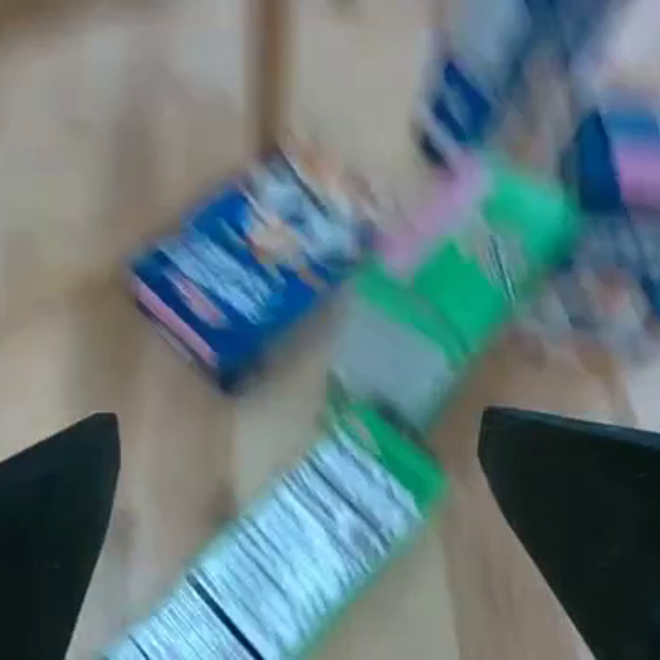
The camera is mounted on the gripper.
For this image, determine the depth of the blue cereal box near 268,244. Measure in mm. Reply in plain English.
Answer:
Along the camera's viewing axis, the blue cereal box near 268,244 is 290 mm out.
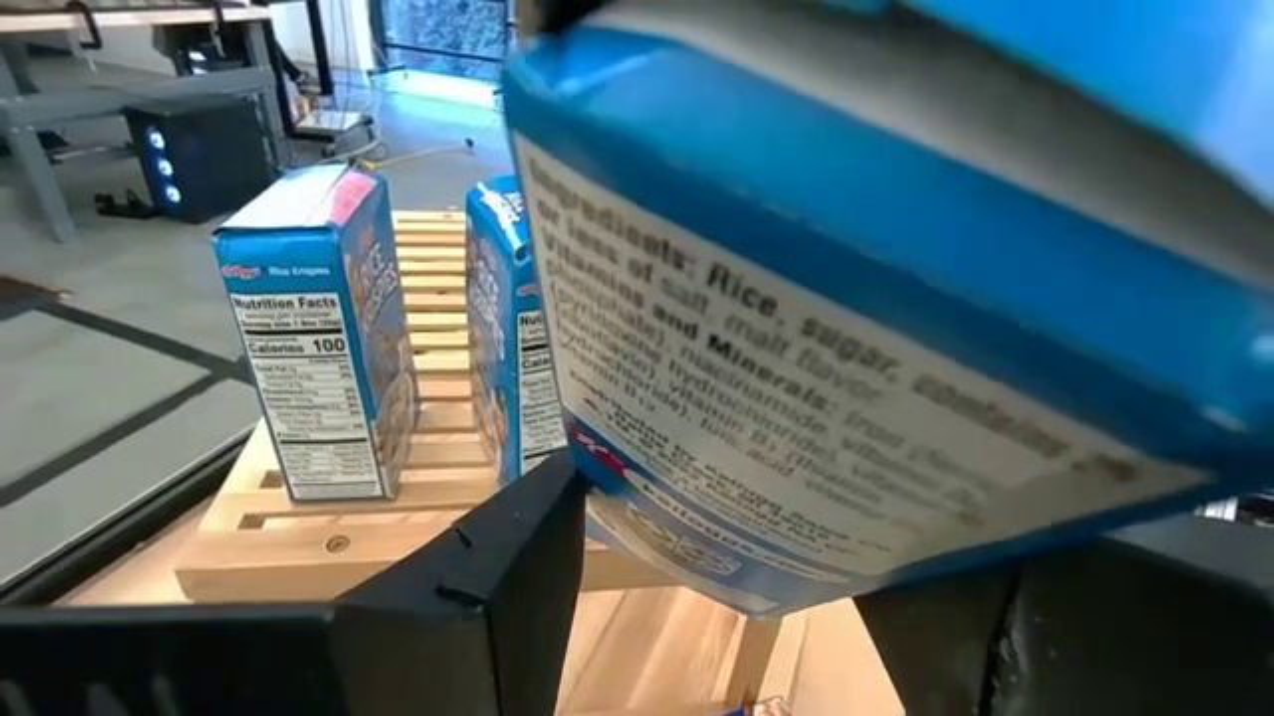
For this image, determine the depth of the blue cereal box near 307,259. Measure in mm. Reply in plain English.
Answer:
Along the camera's viewing axis, the blue cereal box near 307,259 is 213 mm out.
